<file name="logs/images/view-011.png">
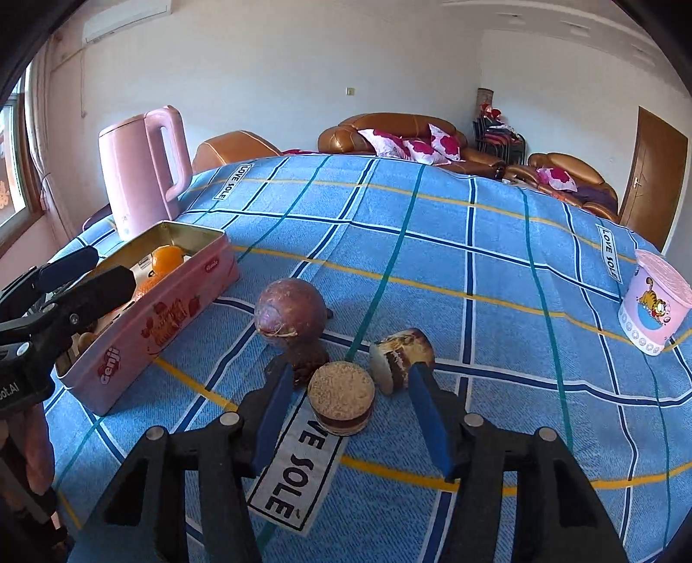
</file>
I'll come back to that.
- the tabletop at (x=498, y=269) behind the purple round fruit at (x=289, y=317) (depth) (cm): 9.0
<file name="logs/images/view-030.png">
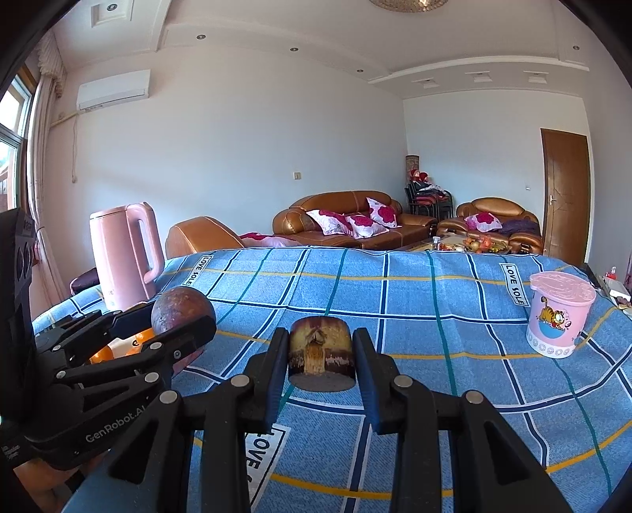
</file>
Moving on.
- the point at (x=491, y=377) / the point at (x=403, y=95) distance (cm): 486.3
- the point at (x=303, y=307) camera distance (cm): 35.4
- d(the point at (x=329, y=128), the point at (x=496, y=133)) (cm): 270.3
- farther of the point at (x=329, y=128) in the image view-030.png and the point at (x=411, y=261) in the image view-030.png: point at (x=329, y=128) in the image view-030.png
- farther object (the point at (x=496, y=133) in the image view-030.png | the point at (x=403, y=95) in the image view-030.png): point at (x=403, y=95) in the image view-030.png
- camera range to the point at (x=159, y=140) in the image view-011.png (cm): 29.8
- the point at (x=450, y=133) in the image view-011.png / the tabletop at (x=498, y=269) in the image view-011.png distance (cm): 325.2
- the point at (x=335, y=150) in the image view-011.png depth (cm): 209.2
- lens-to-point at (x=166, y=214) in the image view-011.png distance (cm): 36.8
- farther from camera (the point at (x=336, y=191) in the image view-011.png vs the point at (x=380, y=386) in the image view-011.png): point at (x=336, y=191) in the image view-011.png
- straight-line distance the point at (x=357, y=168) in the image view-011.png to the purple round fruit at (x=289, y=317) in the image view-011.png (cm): 29.8
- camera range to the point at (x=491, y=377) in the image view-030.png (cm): 18.4
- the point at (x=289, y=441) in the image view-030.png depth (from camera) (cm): 15.7
